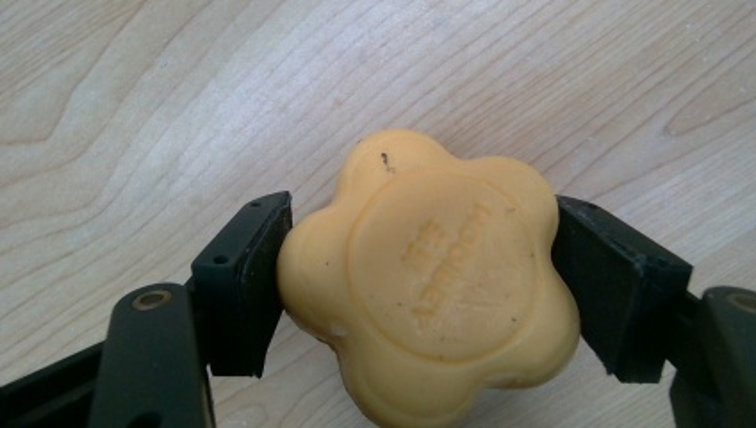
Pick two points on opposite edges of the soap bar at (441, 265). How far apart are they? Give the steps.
True size ≈ 5.4 cm
Edges: (304, 328), (557, 213)
Apparent size = sqrt((557 - 304)^2 + (328 - 213)^2) = 278 px
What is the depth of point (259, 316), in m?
0.073
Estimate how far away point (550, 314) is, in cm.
6.8
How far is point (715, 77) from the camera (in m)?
0.124
